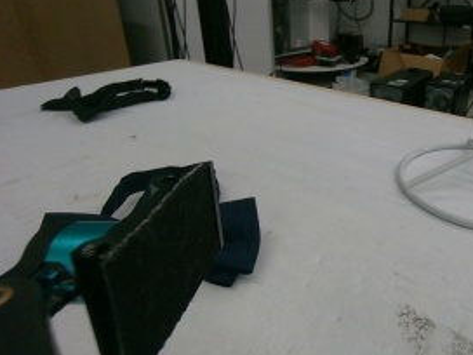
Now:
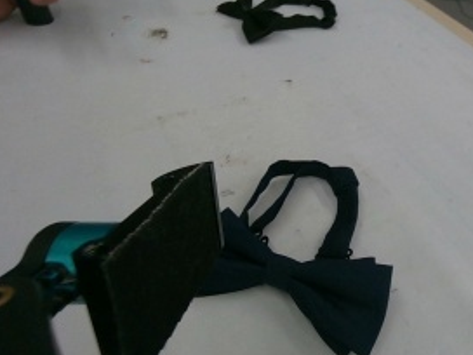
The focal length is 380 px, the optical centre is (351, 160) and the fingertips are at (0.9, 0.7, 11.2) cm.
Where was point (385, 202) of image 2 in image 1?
[246, 184]
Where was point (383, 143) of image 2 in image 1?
[235, 152]
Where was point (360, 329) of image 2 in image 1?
[241, 254]
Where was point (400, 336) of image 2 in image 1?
[283, 256]
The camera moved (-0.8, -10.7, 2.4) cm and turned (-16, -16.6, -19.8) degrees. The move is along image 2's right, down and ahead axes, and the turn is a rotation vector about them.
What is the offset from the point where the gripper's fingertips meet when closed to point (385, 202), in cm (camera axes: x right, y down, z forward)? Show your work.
Match in image 1: (246, 184)
Lens distortion: small
Without the rotation = (246, 184) rotated by (16, 16.6, 19.8) degrees = (372, 61)
Disparity in y = 61 - 202 = -141 px
Pixels from centre = 61 - 160 = -99 px
Depth = (focal length * move down - pixels from centre * move ahead) / disparity = (380 * (-10.7) - (-99) * 2.4) / (-141) = (-4066 - (-237.6)) / (-141) = -3828.4 / (-141) = 27.2 cm
Right of the camera = (x - centre x) * depth / focal length = (385 - 351) * 27.2 / 380 = 2.4 cm
Down from the camera = (y - centre y) * depth / focal length = (202 - 160) * 27.2 / 380 = 3.0 cm
From the fingertips = (right, down, depth) - fingertips = (2.4, 3.0, 27.2) - (0.9, 0.7, 11.2) = (1.5, 2.3, 16.0) cm
Is that point where the fingertips would close? no
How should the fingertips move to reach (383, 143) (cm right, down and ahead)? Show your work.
Match in image 1: (235, 152)
Lens distortion: small
Without the rotation = (235, 152) rotated by (16, 16.6, 19.8) degrees = (372, 25)
Disparity in y = 25 - 143 = -118 px
Pixels from centre = 25 - 160 = -135 px
Depth = (focal length * move down - pixels from centre * move ahead) / disparity = (380 * (-10.7) - (-135) * 2.4) / (-118) = (-4066 - (-324)) / (-118) = -3742 / (-118) = 31.7 cm
Right of the camera = (x - centre x) * depth / focal length = (383 - 351) * 31.7 / 380 = 2.7 cm
Down from the camera = (y - centre y) * depth / focal length = (143 - 160) * 31.7 / 380 = -1.4 cm
From the fingertips = (right, down, depth) - fingertips = (2.7, -1.4, 31.7) - (0.9, 0.7, 11.2) = (1.8, -2.1, 20.5) cm
Is that point where the fingertips would close? no
